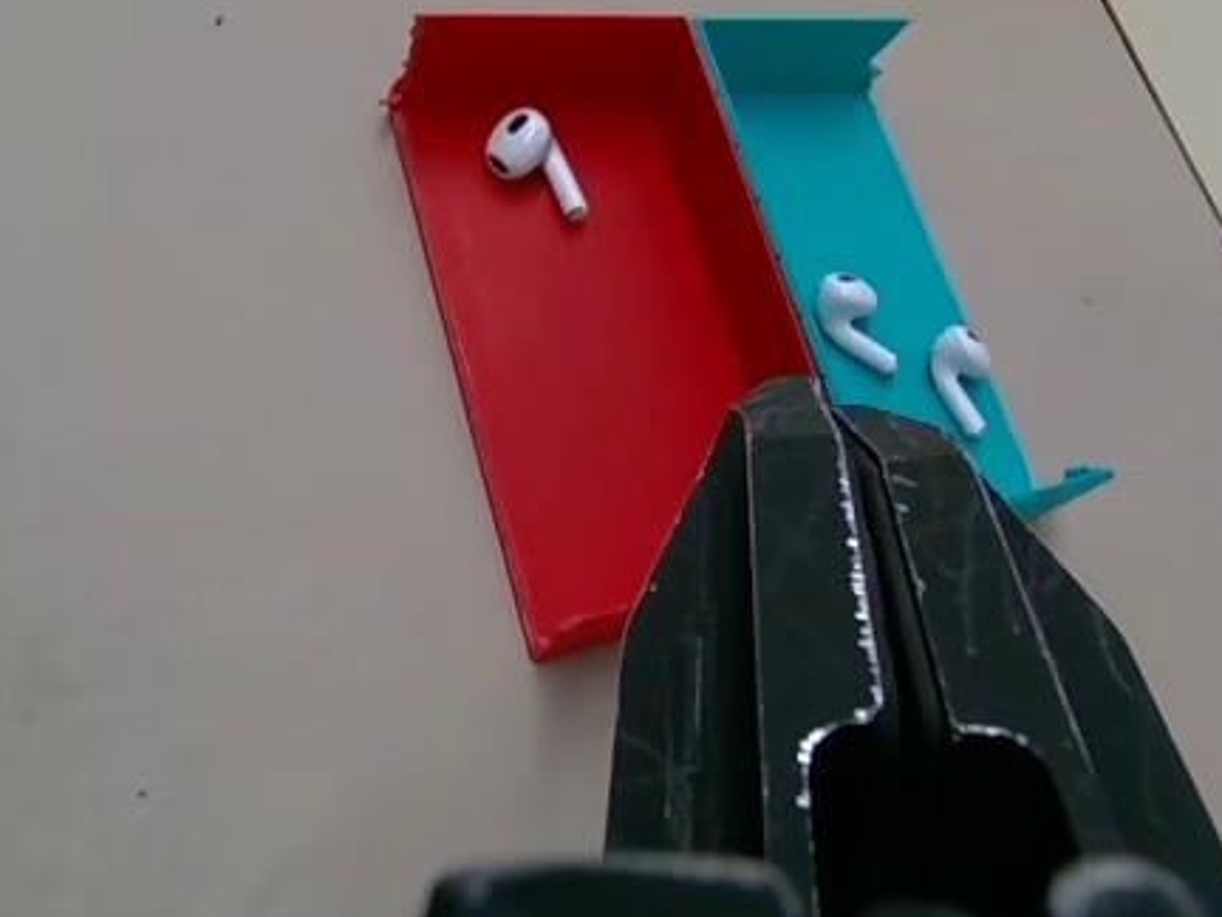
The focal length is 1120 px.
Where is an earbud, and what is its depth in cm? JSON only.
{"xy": [841, 301], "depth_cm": 29.7}
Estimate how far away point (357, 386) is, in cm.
24.9
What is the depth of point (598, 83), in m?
0.297
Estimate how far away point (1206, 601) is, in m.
0.314
